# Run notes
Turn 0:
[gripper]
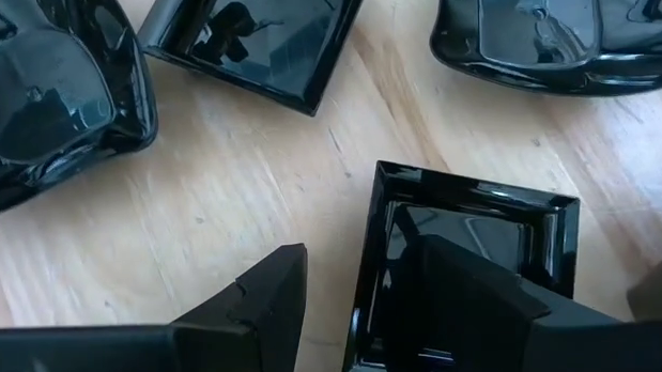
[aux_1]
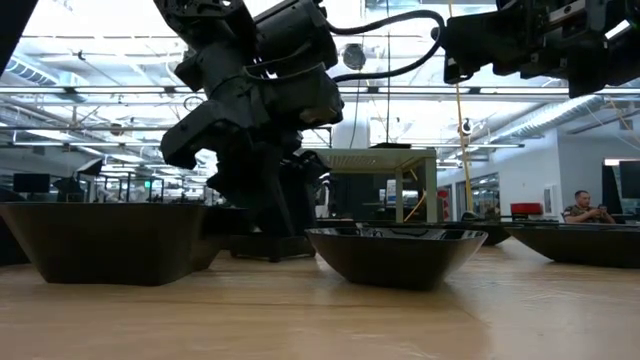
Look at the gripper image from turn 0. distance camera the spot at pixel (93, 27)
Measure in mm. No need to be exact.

99

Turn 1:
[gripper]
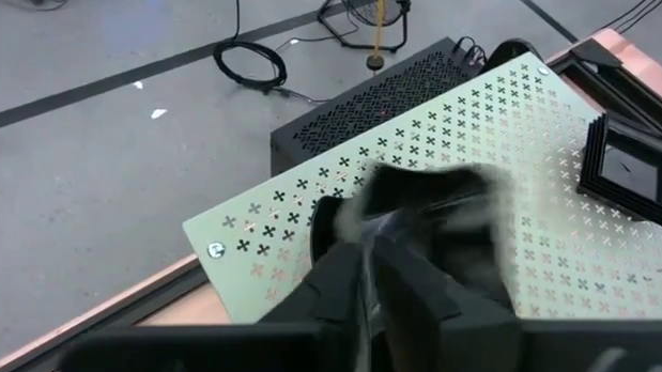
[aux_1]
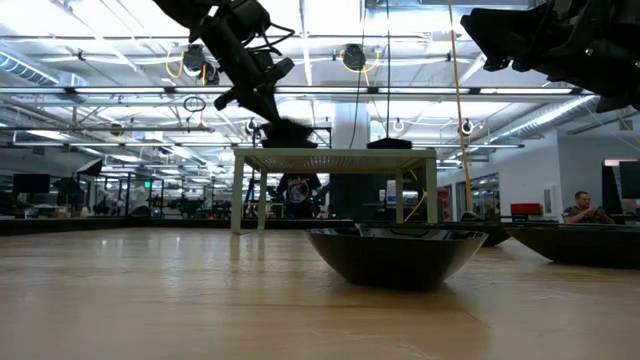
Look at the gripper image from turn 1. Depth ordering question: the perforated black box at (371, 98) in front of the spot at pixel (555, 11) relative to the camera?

Yes.

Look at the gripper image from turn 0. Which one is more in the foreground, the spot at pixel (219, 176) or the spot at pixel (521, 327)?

spot at pixel (521, 327)

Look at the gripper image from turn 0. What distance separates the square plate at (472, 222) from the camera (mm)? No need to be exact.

105

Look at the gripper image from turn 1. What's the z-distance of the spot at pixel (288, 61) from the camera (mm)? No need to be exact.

1571

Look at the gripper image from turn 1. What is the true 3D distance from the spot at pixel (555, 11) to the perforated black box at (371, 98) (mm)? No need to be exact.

1846

